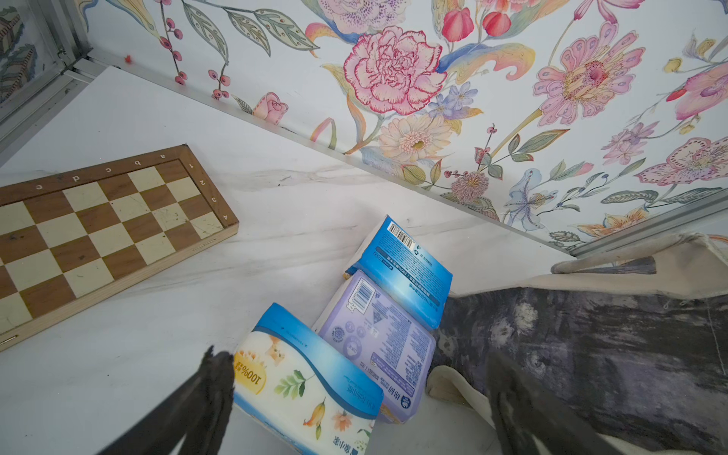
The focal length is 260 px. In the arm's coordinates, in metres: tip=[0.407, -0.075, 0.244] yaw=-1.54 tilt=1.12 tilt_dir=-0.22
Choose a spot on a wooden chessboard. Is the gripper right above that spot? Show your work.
Wooden chessboard: at (97, 226)
Where the gripper would land: (279, 386)
Error right in the image: about -0.180 m
Error up in the image: about 0.122 m
Image right, in the arm's axes = (cos(yaw), sin(yaw)) = (cos(-1.54), sin(-1.54)) = (0.031, -1.000)
Image up, in the arm's axes = (-sin(yaw), cos(yaw)) = (1.000, 0.031)
Move = error right * image right + error up * image up = -0.180 * (0.031, -1.000) + 0.122 * (1.000, 0.031) = (0.116, 0.184) m
Target = tip + move = (0.407, -0.075) + (0.116, 0.184) = (0.523, 0.109) m
Distance to move = sqrt(0.116^2 + 0.184^2) = 0.218 m
Lined up (within 0.02 m)? 0.218 >= 0.02, so no
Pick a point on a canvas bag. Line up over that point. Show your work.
Canvas bag: at (615, 327)
Where the gripper would land: (279, 386)
Error right in the image: about 0.281 m
Error up in the image: about 0.044 m
Image right, in the arm's axes = (cos(yaw), sin(yaw)) = (cos(-1.54), sin(-1.54)) = (0.031, -1.000)
Image up, in the arm's axes = (-sin(yaw), cos(yaw)) = (1.000, 0.031)
Move = error right * image right + error up * image up = 0.281 * (0.031, -1.000) + 0.044 * (1.000, 0.031) = (0.053, -0.280) m
Target = tip + move = (0.407, -0.075) + (0.053, -0.280) = (0.460, -0.355) m
Distance to move = sqrt(0.053^2 + (-0.280)^2) = 0.285 m
Lined up already (within 0.02 m)? 0.285 >= 0.02, so no
